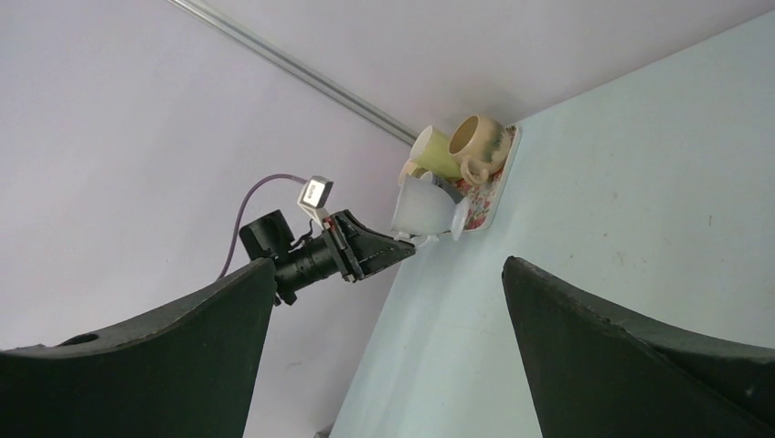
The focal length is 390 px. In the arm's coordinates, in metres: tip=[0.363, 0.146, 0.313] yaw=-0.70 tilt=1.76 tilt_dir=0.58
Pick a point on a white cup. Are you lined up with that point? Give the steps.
White cup: pixel (429, 214)
Going straight down, the gripper lands: below the image
Offset right in the image ≈ -0.138 m
Offset up in the image ≈ 0.395 m
Image right, in the arm's axes = (cos(yaw), sin(yaw)) = (cos(-0.70), sin(-0.70)) = (0.765, -0.644)
Image up, in the arm's axes = (-sin(yaw), cos(yaw)) = (0.644, 0.765)
Move = offset right × image right + offset up × image up = -0.138 × (0.765, -0.644) + 0.395 × (0.644, 0.765) = (0.149, 0.391) m
Goal = tip + move = (0.363, 0.146) + (0.149, 0.391) = (0.512, 0.537) m
Length of the move = √(0.149² + 0.391²) = 0.418 m
Lined up (within 0.02 m)? 0.418 ≥ 0.02, so no
